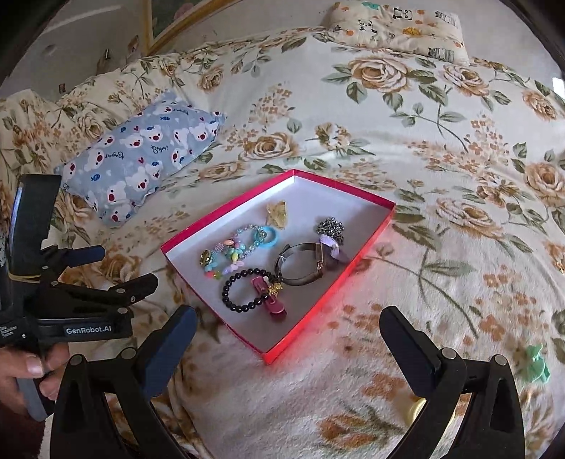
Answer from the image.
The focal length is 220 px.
- The spot at x=183, y=262 and the spot at x=231, y=228: which is further from the camera?
- the spot at x=231, y=228
- quick check: the spot at x=198, y=140 or the spot at x=353, y=376 closer to cam?
- the spot at x=353, y=376
- Camera distance of the spot at x=437, y=345, in centimeters? No need to be exact. Don't use digits.
- fourteen centimetres
- is the spot at x=265, y=348 nearer to camera compared to the spot at x=207, y=163
Write 1 for yes and 0 for no.
- 1
- Checking: how far is the spot at x=265, y=348 from the spot at x=207, y=163, in centimeters? No need to be exact. Don't use digits.
- sixty-four centimetres
